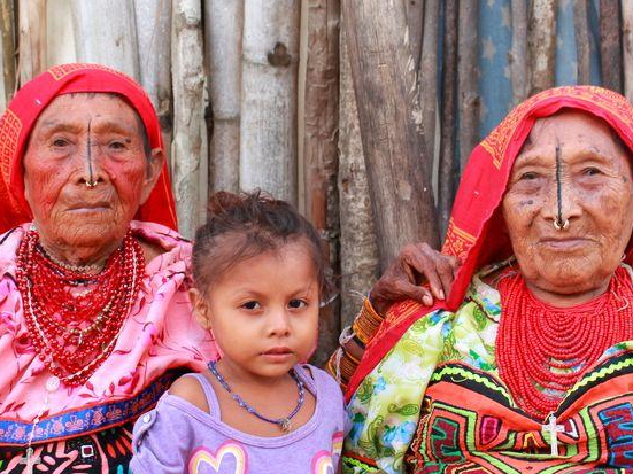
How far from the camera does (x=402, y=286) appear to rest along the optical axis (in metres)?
2.74

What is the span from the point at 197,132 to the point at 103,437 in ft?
4.15

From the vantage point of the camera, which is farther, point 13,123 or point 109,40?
point 109,40

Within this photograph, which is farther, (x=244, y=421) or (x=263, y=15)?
(x=263, y=15)

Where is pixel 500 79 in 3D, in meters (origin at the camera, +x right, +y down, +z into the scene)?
(0.62, -0.53, 3.53)

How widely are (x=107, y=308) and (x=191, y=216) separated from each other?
3.03 ft

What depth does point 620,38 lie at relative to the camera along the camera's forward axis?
3.41 metres

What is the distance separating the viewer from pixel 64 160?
2.63 meters

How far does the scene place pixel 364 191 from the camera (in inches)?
136

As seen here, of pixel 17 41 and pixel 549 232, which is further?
pixel 17 41

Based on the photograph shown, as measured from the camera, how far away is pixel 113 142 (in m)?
2.70

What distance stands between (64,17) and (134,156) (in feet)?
4.37

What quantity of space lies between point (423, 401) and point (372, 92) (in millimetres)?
941

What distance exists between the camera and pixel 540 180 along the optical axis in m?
2.56

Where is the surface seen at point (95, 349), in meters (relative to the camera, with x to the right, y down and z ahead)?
(-0.56, 0.29, 2.66)

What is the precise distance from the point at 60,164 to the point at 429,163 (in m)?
1.13

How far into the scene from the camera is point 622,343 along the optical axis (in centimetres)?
252

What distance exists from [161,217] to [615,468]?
4.65 ft

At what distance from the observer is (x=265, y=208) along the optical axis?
93.5 inches

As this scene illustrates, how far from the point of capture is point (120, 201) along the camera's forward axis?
269cm

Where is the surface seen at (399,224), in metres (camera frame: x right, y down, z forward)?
(0.24, -0.04, 3.09)
